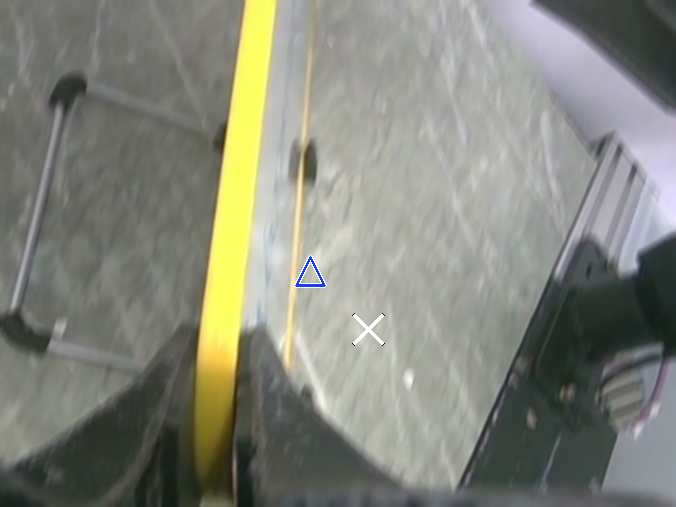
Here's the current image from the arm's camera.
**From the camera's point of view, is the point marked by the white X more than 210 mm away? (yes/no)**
Yes

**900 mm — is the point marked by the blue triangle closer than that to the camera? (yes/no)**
Yes

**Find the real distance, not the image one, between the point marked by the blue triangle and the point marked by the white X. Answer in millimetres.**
About 56 mm

